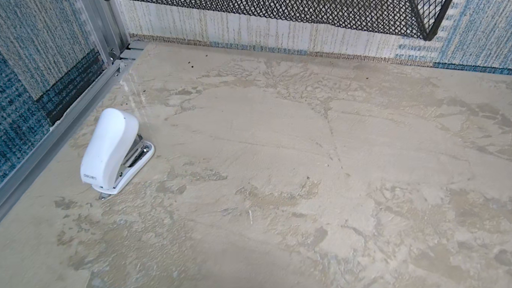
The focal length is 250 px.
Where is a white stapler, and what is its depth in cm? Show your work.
Location: (109, 149)
Edge pixels: (90, 184), (137, 120)
Size in the image = sqrt((137 - 90)^2 + (184 - 120)^2) = 79 px
True size ≈ 5.9 cm
Depth = focal length * true size / size in the image = 250 * 5.9 / 79 = 18.7 cm
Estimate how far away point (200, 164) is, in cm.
23.3
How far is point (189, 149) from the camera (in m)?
0.24
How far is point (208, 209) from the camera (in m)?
0.20
